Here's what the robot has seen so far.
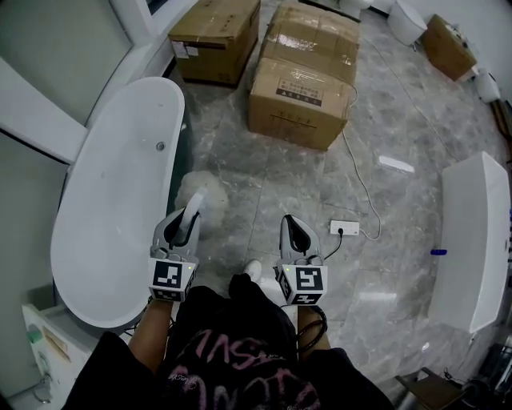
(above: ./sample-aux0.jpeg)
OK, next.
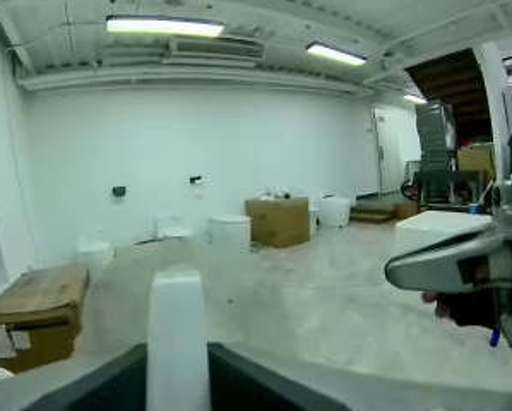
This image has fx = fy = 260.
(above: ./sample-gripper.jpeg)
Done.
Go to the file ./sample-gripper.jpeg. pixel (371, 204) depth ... 5.31 meters.
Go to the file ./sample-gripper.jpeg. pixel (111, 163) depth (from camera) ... 2.95 meters.
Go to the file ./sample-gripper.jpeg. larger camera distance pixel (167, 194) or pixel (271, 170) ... Pixel (271, 170).
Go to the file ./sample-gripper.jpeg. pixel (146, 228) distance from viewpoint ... 3.21 meters.
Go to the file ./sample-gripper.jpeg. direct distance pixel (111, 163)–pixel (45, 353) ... 2.65 meters.
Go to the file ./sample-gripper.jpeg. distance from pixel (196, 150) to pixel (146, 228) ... 1.32 meters.
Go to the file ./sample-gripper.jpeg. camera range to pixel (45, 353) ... 0.78 meters.
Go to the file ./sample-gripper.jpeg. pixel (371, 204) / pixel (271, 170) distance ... 2.30 meters.
